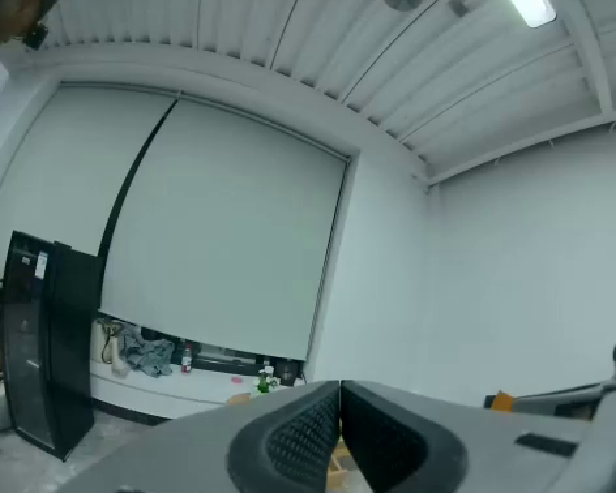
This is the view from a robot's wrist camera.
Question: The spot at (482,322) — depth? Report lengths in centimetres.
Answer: 111.4 centimetres.

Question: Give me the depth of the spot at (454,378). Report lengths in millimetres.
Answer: 1123 millimetres.

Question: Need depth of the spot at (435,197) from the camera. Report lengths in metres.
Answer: 1.967 metres.

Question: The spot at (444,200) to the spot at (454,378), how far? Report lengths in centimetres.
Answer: 181.9 centimetres.

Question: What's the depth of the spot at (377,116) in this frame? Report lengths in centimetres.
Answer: 174.9 centimetres.

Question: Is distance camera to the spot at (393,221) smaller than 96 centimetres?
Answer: No.

